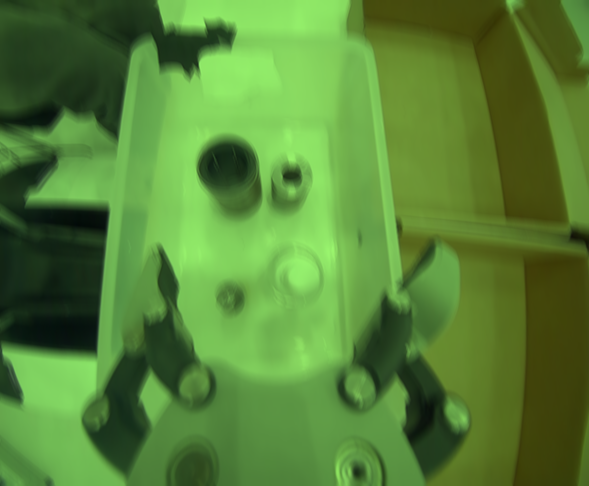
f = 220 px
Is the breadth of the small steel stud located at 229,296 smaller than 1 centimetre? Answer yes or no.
No.
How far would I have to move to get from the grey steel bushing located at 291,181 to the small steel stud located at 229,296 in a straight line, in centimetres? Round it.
12
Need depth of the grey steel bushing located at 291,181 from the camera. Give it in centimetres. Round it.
21
